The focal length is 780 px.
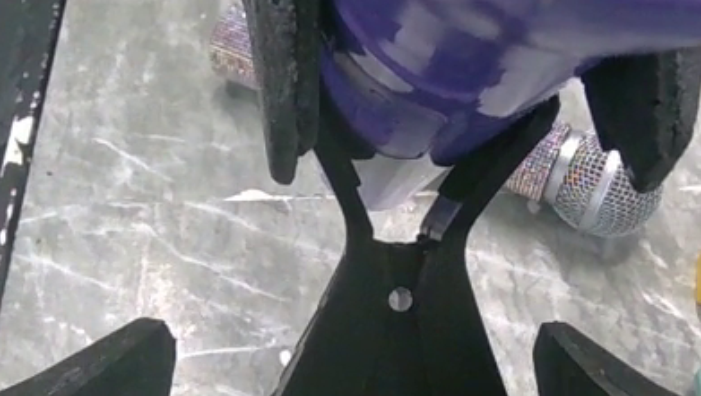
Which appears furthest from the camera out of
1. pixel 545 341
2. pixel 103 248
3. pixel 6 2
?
pixel 6 2

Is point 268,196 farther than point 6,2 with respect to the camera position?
No

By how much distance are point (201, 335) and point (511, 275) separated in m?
0.147

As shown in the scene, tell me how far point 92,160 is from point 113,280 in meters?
0.072

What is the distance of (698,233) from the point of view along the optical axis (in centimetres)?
37.5

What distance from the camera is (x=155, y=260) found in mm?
375

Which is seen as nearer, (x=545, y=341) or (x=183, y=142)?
(x=545, y=341)

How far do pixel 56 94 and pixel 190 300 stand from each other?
0.149 metres

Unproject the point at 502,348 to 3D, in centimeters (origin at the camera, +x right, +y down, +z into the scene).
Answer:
(6.9, 6.8, 34.7)

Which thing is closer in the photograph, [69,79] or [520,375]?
[520,375]

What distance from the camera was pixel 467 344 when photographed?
127 millimetres

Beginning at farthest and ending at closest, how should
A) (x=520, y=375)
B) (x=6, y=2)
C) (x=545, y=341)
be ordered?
(x=6, y=2) > (x=520, y=375) > (x=545, y=341)

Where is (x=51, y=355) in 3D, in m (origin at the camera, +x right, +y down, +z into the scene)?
(-0.135, 0.071, 0.351)

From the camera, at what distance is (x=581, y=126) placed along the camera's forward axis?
0.408 m

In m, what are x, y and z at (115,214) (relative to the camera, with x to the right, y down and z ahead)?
(-0.116, 0.008, 0.390)

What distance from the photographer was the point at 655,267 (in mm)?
366

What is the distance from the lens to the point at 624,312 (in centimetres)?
35.5

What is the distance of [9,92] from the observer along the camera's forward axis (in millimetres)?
430

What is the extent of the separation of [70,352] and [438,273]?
273 mm

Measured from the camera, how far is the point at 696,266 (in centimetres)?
36.6

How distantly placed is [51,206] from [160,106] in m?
0.078

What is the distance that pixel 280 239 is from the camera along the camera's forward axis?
14.95 inches

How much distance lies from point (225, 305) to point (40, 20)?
0.215m
